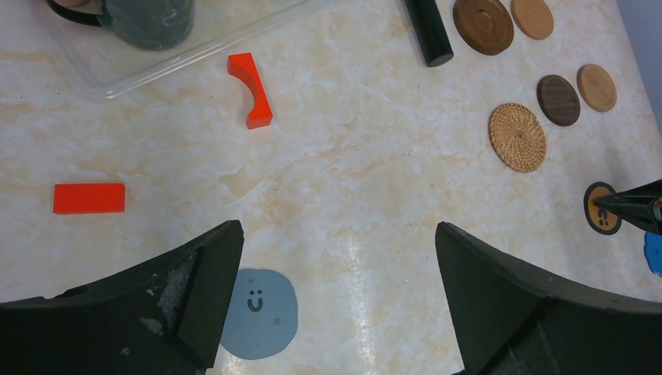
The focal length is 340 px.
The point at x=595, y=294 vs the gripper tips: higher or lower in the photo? lower
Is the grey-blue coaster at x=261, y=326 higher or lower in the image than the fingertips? lower
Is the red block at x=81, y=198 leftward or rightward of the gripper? left
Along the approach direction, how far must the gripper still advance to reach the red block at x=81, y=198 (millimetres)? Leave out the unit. 98
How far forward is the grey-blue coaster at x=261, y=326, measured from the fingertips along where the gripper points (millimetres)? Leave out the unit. 26
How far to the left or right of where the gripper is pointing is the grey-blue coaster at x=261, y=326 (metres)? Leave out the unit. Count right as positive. -0.073
